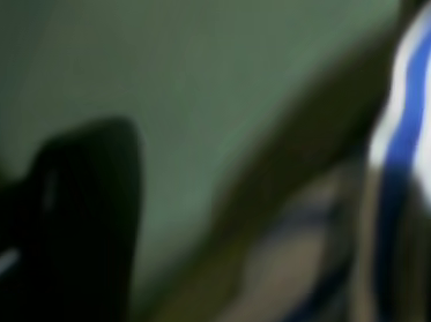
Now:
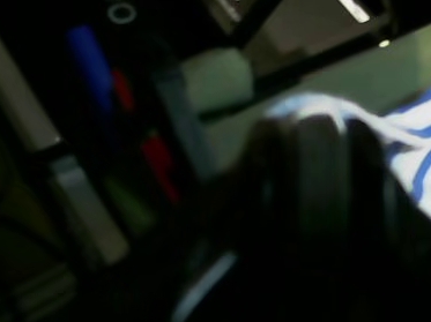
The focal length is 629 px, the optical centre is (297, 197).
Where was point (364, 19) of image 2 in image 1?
out of view
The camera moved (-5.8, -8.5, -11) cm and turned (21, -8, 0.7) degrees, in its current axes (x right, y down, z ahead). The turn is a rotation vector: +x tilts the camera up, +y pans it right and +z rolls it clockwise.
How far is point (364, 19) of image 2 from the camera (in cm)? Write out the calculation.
Match in image 1: out of view, so can't triangulate
Depth ≈ 99.5 cm
